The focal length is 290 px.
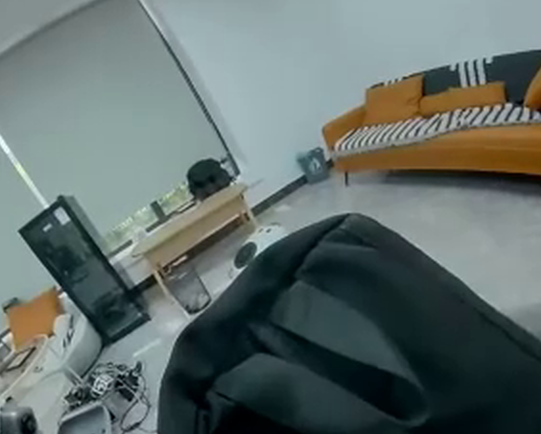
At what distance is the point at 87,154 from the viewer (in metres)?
2.230

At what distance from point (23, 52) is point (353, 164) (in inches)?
111.09

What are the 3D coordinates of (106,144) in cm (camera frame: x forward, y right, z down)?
(230.9, -136.1, -69.1)

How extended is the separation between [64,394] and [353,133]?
2619mm

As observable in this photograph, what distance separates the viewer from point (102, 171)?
7.569 ft

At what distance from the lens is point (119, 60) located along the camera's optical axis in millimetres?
2316

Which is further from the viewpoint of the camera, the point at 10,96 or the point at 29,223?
the point at 10,96

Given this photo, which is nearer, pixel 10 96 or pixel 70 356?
pixel 70 356

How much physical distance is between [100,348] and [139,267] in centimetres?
85.2

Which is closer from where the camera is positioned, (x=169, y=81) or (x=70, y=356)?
(x=70, y=356)

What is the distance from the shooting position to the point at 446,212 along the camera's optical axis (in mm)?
1564

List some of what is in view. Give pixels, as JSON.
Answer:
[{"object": "bag", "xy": [384, 344]}, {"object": "orange sofa", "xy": [463, 114]}]

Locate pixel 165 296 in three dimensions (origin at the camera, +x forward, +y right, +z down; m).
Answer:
(2.015, -0.769, 0.578)

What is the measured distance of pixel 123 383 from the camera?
111.7cm

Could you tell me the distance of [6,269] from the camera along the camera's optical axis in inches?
73.27

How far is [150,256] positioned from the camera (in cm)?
183.8

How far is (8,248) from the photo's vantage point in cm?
187.8

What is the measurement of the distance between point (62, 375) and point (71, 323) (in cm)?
61.3
